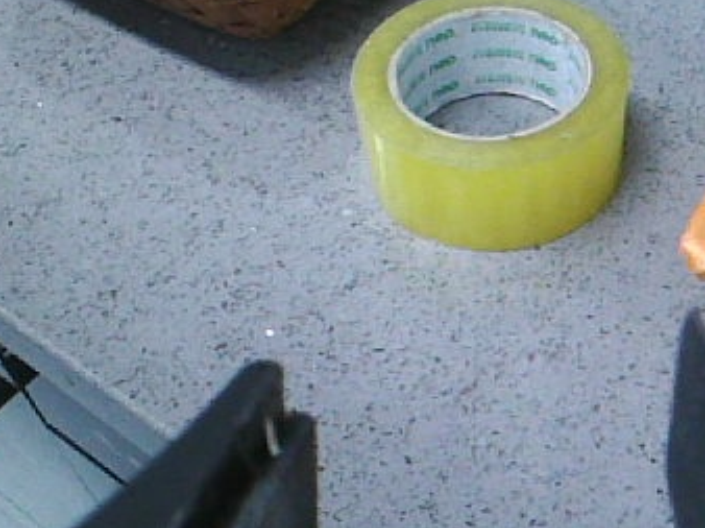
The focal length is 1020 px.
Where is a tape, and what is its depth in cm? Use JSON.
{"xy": [516, 190], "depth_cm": 38.2}
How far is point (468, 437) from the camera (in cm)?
34.8
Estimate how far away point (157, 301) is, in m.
0.396
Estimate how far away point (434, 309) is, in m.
0.387
